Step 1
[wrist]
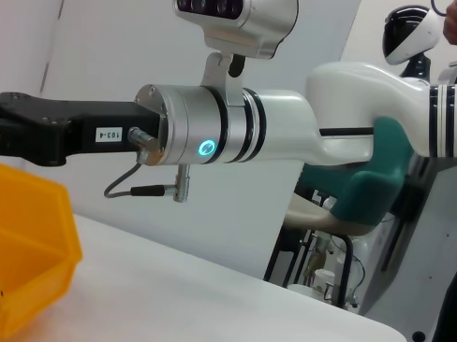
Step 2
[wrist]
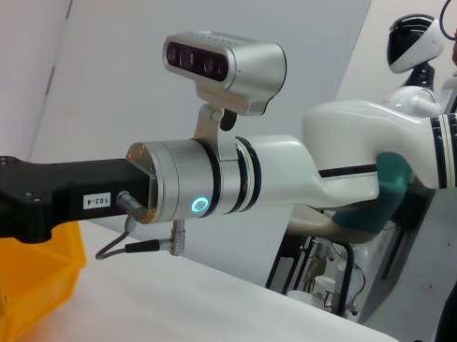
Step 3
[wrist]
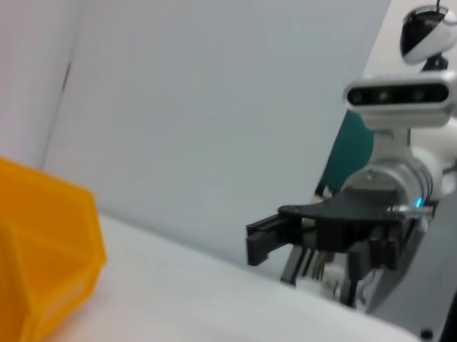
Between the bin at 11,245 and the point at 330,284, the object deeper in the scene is the point at 330,284.
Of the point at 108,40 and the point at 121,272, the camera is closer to the point at 121,272.
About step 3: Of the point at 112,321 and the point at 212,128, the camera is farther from the point at 212,128.
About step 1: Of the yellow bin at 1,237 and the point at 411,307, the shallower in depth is the yellow bin at 1,237.
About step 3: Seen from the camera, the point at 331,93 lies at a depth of 0.79m.
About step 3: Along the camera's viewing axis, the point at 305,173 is 0.81m out.
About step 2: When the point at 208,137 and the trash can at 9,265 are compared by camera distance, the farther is the trash can at 9,265.
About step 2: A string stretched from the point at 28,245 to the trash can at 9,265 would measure 0.03m.
